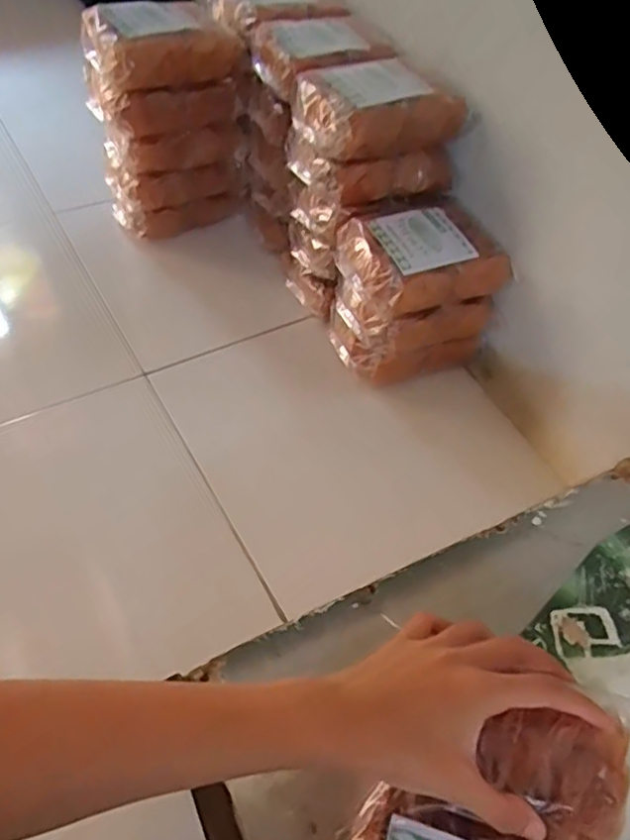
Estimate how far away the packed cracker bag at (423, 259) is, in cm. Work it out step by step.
Endpoints: (341, 276), (494, 240)
Real span ~ 18.7 cm
Span in pixels = sqrt((494 - 341)**2 + (276 - 240)**2) = 157 px
Focal length ~ 620 px
Distance = focal length * real span / span in pixels = 620 * 18.7 / 157 = 73.8 cm
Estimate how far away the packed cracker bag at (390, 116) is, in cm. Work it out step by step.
Endpoints: (292, 123), (462, 97)
Real span ~ 20.0 cm
Span in pixels = sqrt((462 - 292)**2 + (123 - 97)**2) = 172 px
Distance = focal length * real span / span in pixels = 620 * 20.0 / 172 = 72.1 cm
